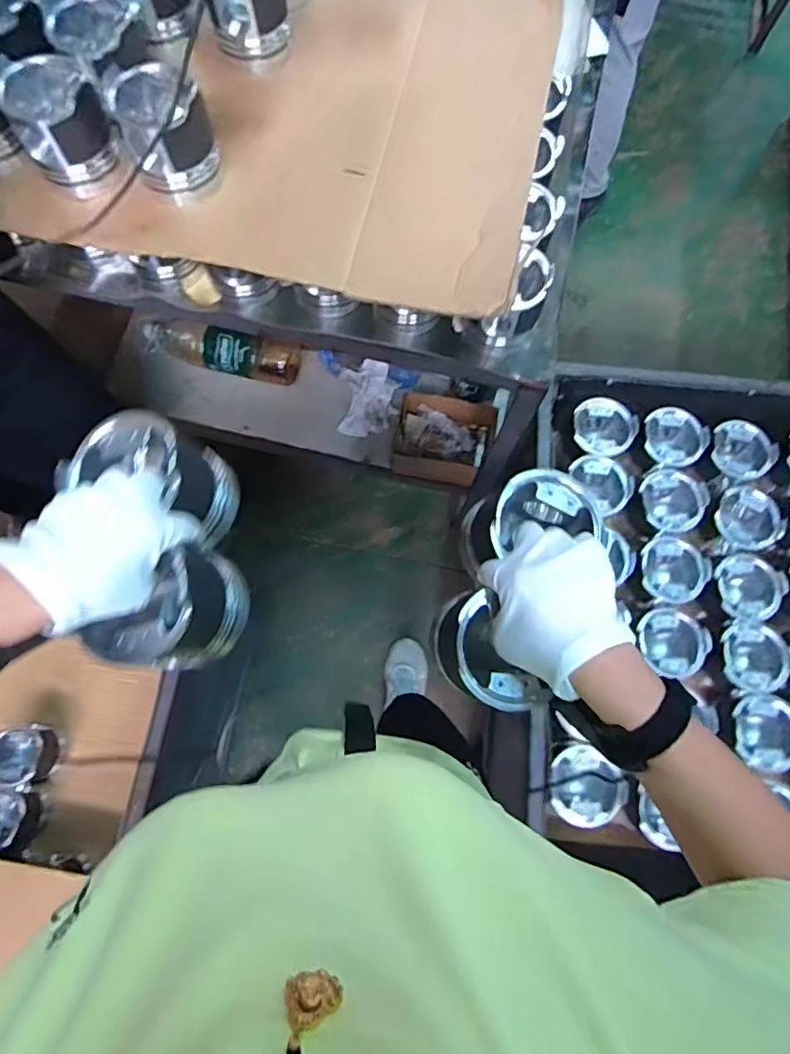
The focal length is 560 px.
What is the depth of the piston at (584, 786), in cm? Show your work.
Edge pixels: (585, 744), (585, 830)
Physical span: about 11.6 cm
Apparent span = 830 - 744 = 86 px
Distance = focal length * physical span / apparent span = 560 * 11.6 / 86 = 75.5 cm
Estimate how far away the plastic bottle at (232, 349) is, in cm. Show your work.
Edge pixels: (143, 332), (300, 368)
Physical span: about 34.3 cm
Apparent span = sqrt((300 - 143)^2 + (368 - 332)^2) = 161 px
Distance = focal length * physical span / apparent span = 560 * 34.3 / 161 = 119.3 cm
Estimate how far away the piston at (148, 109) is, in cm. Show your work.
Edge pixels: (139, 65), (192, 191)
Physical span: about 15.6 cm
Apparent span = sqrt((192 - 139)^2 + (191 - 65)^2) = 137 px
Distance = focal length * physical span / apparent span = 560 * 15.6 / 137 = 63.8 cm
